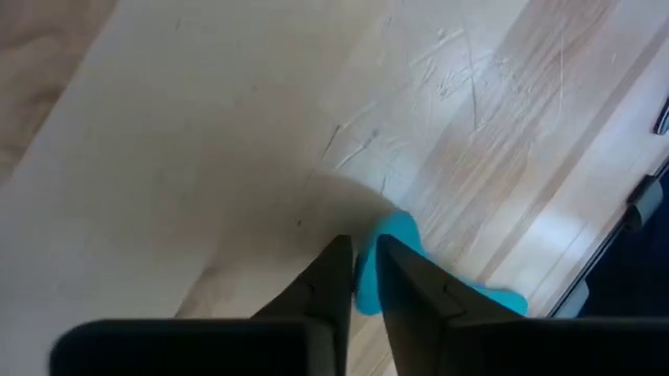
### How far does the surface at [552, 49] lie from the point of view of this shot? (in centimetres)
12.9 centimetres.

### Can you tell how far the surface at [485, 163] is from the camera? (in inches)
5.4 inches.

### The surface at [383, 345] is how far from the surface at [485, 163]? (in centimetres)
9.2 centimetres.

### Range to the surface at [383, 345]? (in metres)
0.153 metres.

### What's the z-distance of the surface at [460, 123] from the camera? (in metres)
0.118 metres.

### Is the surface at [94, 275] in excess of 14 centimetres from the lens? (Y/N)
N.

